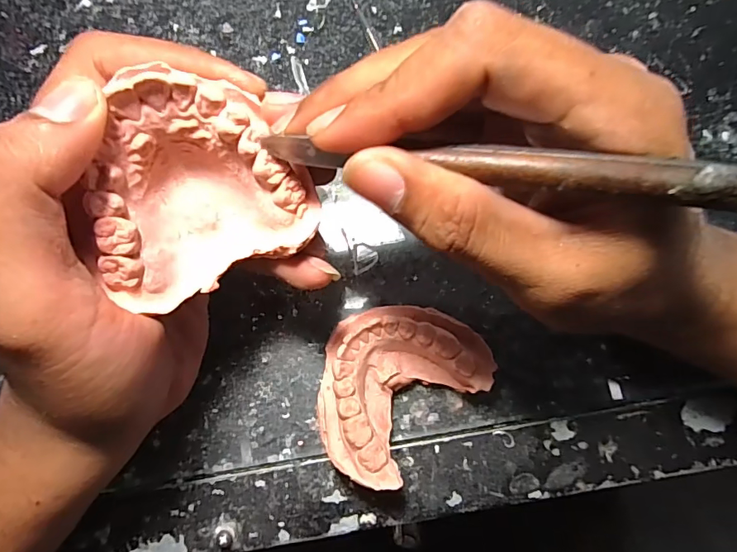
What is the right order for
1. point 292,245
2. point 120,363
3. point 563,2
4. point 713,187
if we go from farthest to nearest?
1. point 563,2
2. point 292,245
3. point 120,363
4. point 713,187

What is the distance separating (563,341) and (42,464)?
207 millimetres

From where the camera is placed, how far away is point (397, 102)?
0.11 m

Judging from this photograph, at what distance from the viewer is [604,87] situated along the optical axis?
106 millimetres

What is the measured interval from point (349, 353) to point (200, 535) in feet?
0.34

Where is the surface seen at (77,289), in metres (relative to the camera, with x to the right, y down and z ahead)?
(-0.073, 0.003, 0.116)

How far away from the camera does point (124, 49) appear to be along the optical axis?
13.7cm

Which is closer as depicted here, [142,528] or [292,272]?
[292,272]

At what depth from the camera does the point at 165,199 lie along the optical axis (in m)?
0.15

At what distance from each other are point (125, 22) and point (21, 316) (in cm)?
22.3

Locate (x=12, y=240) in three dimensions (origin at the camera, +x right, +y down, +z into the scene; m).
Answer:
(-0.079, -0.008, 0.103)

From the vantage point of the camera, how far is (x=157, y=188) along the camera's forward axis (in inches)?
5.75

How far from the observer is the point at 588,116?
0.353 ft

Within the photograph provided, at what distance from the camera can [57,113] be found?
11.1cm

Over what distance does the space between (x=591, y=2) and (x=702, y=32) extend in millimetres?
61

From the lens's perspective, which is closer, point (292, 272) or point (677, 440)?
point (292, 272)

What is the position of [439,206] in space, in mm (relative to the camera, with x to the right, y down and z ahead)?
(18, -18, 117)

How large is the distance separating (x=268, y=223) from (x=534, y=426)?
15.0cm

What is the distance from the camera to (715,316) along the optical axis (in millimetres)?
152

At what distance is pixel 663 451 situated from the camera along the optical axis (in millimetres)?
207

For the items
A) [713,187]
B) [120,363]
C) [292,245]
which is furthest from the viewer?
[292,245]

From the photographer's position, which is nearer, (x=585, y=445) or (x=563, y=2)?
(x=585, y=445)
